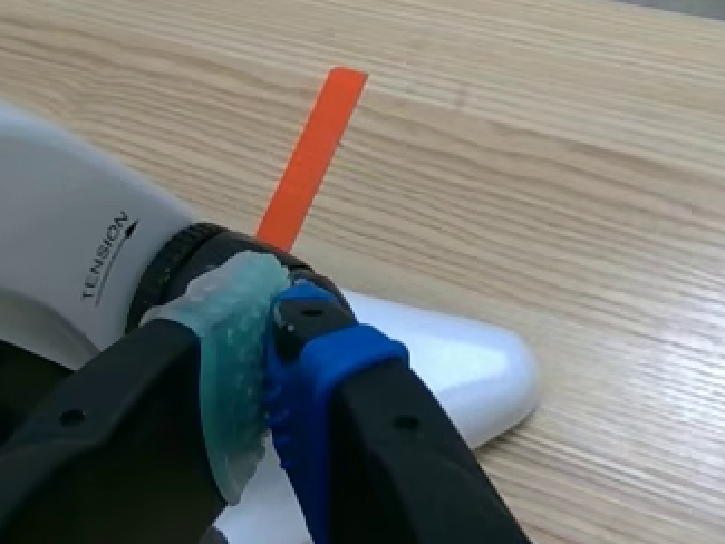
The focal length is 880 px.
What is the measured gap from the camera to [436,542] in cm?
7.2

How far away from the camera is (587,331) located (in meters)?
0.365

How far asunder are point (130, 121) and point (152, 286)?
234 millimetres

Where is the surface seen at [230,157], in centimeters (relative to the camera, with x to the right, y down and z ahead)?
(-6.6, -5.7, 43.6)

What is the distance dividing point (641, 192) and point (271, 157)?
0.174 metres

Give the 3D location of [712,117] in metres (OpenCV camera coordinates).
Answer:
(0.153, -0.068, 0.384)

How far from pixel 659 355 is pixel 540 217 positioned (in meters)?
0.079

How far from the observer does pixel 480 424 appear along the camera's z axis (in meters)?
0.327

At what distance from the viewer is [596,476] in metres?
0.345

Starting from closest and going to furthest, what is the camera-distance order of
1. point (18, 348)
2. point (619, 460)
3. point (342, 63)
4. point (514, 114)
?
1. point (18, 348)
2. point (619, 460)
3. point (514, 114)
4. point (342, 63)

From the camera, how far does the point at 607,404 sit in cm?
35.3

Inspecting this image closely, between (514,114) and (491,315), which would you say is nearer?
(491,315)

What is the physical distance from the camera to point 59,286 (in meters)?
0.217

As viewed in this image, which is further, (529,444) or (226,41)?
(226,41)

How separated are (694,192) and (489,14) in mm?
134

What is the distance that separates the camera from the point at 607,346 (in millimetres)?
361

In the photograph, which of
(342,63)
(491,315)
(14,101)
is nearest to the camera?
(491,315)

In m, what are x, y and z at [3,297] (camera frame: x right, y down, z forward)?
(-0.085, 0.006, 0.205)

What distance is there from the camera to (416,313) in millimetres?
338

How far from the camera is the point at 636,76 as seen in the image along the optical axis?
1.312ft

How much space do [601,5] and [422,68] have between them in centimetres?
8.9

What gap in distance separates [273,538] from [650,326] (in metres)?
0.174
